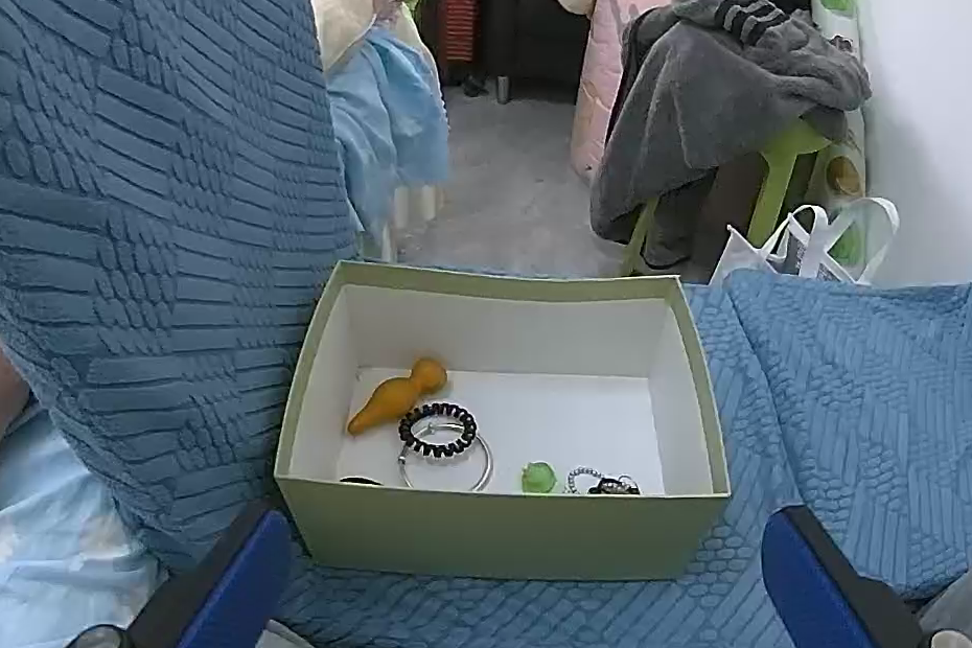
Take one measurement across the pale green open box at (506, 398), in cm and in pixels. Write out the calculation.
Physical span ≈ 19.9 cm
Opposite edges: (495, 579), (514, 277)
Span in the image = √((514 − 495)² + (579 − 277)²) = 303 px
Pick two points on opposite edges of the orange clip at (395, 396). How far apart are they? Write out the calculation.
Physical span ≈ 8.5 cm
Opposite edges: (349, 432), (439, 363)
Span in the image = √((439 − 349)² + (432 − 363)²) = 113 px
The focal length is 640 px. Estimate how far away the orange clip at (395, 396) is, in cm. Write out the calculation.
Distance = focal length × physical span ÷ span in the image = 640 × 8.5 ÷ 113 = 48.1 cm
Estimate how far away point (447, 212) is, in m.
1.39
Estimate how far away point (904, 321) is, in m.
0.62
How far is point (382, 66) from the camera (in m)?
0.71
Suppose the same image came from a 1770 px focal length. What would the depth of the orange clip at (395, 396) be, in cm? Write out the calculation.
Distance = focal length × physical span ÷ span in the image = 1770 × 8.5 ÷ 113 = 133.1 cm
